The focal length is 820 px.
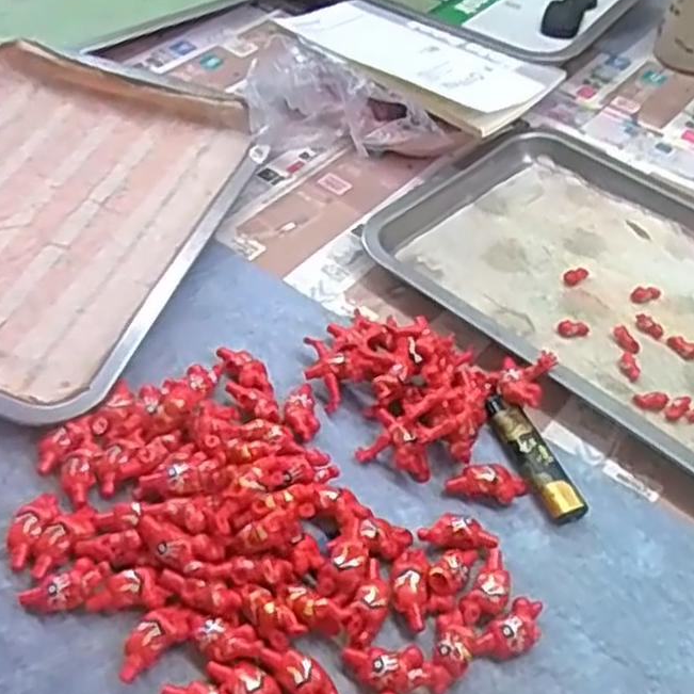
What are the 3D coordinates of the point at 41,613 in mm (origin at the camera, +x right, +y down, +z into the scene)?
(-141, 123, 379)

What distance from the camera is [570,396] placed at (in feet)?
1.578

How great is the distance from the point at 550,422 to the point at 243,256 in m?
0.228

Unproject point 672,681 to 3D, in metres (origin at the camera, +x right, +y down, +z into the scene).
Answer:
(0.146, 0.150, 0.376)

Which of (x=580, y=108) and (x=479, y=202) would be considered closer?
(x=479, y=202)

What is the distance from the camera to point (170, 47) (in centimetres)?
72.2

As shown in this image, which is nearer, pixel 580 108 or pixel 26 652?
pixel 26 652

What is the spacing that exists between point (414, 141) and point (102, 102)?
9.76 inches

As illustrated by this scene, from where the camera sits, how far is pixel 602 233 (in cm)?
58.0

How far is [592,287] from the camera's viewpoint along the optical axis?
0.541 metres

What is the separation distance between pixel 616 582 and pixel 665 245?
266 mm

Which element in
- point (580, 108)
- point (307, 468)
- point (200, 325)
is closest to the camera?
point (307, 468)

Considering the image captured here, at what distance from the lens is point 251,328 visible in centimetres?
50.7

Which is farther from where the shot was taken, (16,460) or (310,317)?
(310,317)

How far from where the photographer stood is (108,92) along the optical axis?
63.4 centimetres

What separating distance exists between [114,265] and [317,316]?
136 mm

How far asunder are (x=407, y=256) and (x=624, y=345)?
0.151 metres

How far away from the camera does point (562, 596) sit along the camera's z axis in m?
0.401

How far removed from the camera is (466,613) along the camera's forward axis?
385 mm

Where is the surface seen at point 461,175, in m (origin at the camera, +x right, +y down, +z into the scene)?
(0.083, -0.125, 0.594)

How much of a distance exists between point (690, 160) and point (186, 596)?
50.6 centimetres

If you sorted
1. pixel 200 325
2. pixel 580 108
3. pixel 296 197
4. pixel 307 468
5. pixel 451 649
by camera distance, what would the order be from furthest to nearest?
pixel 580 108 → pixel 296 197 → pixel 200 325 → pixel 307 468 → pixel 451 649

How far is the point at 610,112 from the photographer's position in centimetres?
68.6
